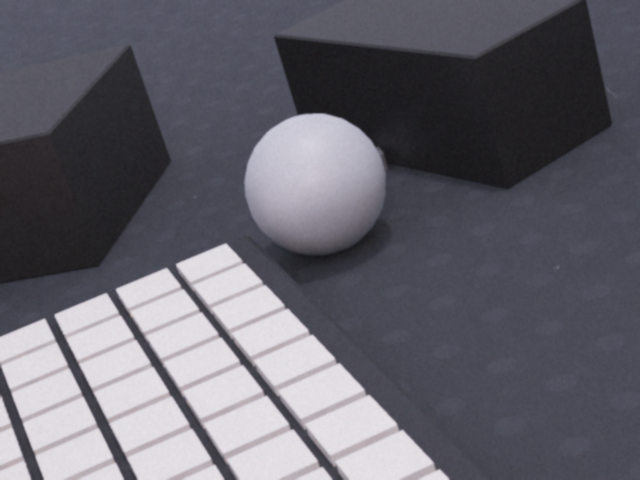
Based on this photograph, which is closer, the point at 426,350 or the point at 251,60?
the point at 426,350

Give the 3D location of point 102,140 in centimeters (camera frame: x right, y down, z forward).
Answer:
(-7.6, -3.5, 49.7)

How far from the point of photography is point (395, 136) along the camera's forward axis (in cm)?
47.7

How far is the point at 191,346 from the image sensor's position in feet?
1.21

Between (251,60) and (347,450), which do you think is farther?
(251,60)

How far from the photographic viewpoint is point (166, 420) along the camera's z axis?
1.103 feet

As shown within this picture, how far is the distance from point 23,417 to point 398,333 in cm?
10.0

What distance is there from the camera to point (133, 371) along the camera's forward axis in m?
0.36

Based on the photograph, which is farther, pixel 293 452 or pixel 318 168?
pixel 318 168

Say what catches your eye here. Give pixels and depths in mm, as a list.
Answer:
- ball (315, 184): 411 mm

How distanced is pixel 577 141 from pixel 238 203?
0.12 m

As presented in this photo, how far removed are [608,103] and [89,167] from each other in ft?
0.58

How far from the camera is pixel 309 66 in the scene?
0.50 metres

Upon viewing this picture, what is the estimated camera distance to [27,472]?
0.33m

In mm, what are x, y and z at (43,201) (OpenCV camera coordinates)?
(-92, -13, 471)

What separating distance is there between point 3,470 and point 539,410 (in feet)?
0.41

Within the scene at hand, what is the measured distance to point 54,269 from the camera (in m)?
0.48

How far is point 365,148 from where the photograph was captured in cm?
42.1
